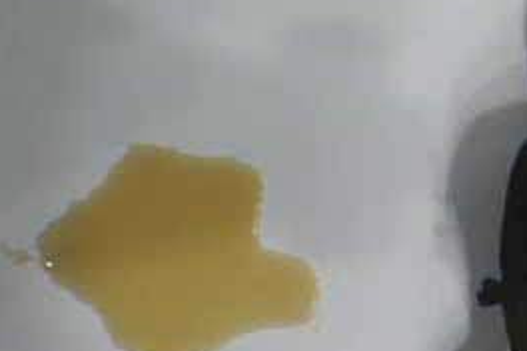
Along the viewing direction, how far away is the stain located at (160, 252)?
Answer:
~0.282 m
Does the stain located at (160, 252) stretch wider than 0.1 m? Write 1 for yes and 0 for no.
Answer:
0
